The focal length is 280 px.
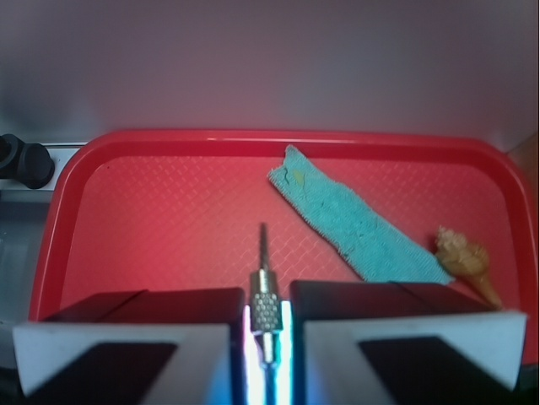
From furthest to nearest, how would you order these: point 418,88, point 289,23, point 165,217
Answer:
point 165,217
point 418,88
point 289,23

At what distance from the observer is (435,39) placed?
16.7cm

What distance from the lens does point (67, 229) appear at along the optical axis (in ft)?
0.795

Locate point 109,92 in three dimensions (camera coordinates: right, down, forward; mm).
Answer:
(-128, -99, 234)

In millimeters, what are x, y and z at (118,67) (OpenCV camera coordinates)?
(-108, -108, 210)

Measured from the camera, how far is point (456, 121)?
228mm

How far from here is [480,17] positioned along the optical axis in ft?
0.484

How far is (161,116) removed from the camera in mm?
255

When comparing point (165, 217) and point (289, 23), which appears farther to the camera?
point (165, 217)

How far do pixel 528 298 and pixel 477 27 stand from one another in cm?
21.2

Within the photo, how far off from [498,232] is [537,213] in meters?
0.037

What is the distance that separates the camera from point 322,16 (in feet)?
0.537

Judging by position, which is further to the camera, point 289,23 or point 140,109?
point 140,109

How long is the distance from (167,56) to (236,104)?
66mm

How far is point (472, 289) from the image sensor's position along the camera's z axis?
21.2cm

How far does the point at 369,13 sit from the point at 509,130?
6.96 inches

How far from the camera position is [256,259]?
0.750 feet

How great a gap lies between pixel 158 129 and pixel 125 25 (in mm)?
101

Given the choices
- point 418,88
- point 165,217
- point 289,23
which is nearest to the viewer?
point 289,23

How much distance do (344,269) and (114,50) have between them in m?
0.243

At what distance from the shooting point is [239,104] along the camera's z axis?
237 mm

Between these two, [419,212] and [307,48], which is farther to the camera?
[419,212]

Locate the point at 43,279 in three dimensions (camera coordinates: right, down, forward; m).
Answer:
(-0.178, 0.061, 0.220)
